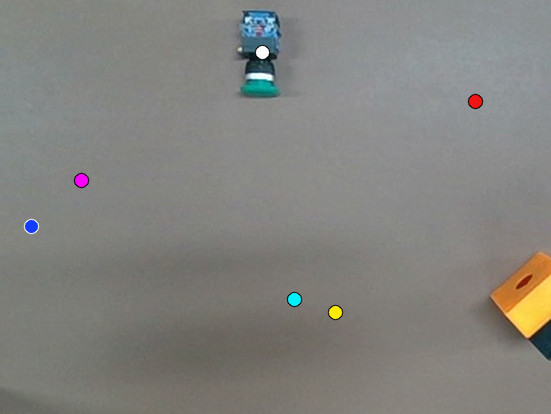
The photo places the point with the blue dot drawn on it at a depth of 67 cm.
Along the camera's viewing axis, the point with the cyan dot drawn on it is 64 cm out.
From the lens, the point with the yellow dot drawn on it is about 63 cm away.
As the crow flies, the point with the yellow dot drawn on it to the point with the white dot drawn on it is 28 cm.
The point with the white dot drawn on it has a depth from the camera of 59 cm.
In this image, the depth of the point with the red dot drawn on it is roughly 59 cm.
